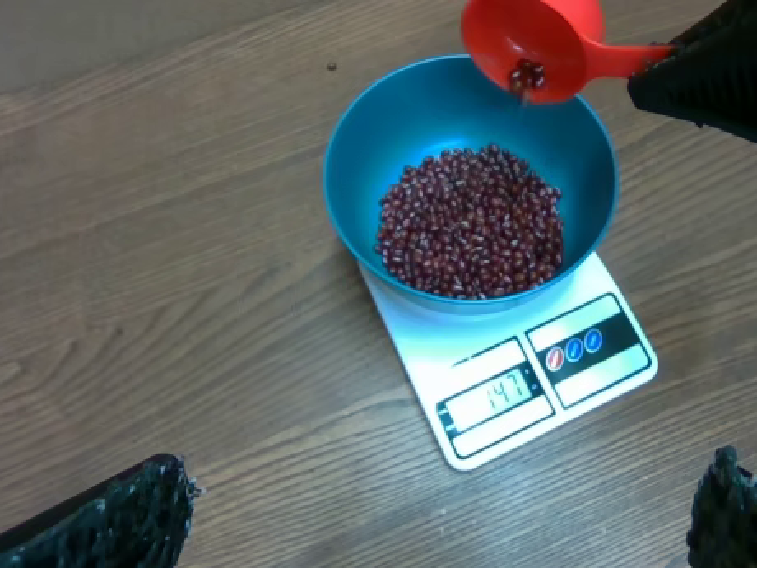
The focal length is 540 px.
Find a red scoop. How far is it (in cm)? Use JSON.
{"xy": [534, 46], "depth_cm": 24.2}
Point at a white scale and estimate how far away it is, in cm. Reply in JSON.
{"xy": [534, 382], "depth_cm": 34.2}
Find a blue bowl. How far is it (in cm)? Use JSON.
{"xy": [473, 181], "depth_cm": 36.4}
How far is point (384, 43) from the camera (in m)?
0.480
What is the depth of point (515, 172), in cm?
36.8
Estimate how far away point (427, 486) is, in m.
0.335
